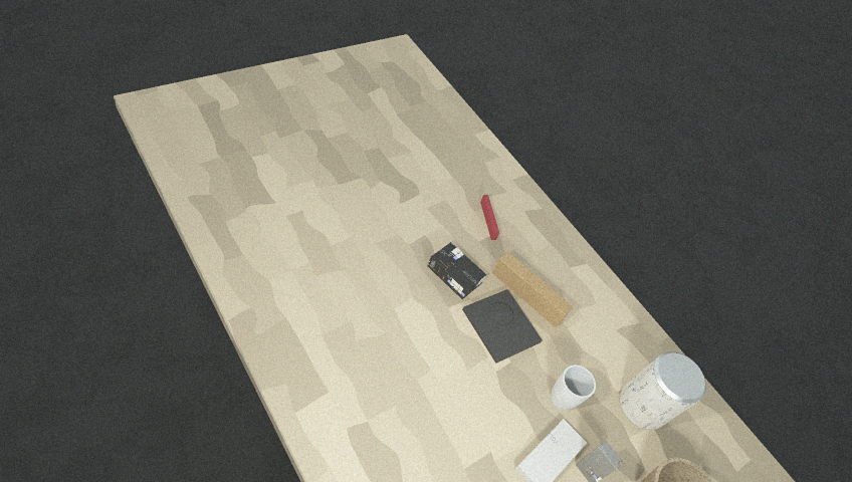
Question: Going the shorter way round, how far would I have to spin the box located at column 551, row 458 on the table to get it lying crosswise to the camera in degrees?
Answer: 43 deg

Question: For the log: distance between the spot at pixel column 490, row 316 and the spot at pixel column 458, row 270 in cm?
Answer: 8.6 centimeters

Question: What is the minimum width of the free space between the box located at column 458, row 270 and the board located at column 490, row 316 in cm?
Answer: 1.5 centimeters

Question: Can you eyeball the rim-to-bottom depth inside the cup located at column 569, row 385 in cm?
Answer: 5.6 centimeters

